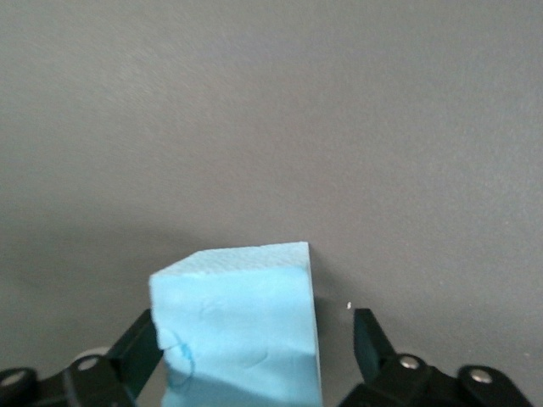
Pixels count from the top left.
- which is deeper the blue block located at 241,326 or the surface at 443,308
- the surface at 443,308
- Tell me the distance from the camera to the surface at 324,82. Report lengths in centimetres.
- 17.0 centimeters
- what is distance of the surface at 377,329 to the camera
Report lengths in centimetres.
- 12.7 centimeters
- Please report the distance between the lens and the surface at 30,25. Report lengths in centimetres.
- 18.1 centimeters
